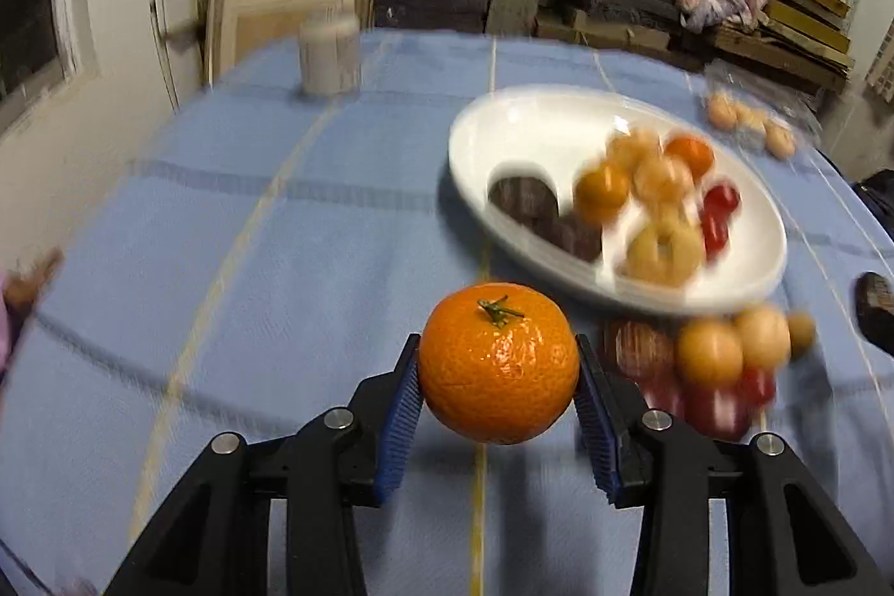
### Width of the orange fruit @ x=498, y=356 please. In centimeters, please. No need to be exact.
Approx. 4 cm

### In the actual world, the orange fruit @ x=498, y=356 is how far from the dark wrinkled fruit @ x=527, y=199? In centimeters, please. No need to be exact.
Approx. 15 cm

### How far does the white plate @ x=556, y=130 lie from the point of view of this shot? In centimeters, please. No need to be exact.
Approx. 34 cm

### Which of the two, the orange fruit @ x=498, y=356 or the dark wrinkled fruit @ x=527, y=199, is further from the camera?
The dark wrinkled fruit

